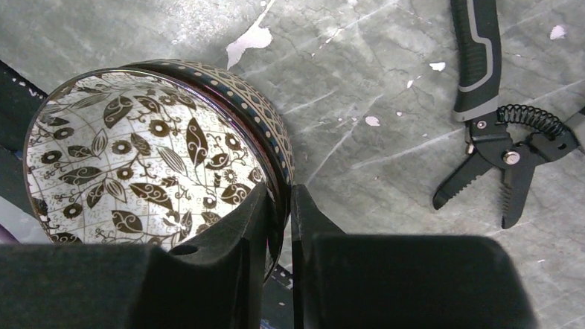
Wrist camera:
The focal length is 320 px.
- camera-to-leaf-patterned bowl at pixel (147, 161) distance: 17.1 cm
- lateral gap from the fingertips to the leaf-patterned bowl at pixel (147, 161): 7.3 cm left
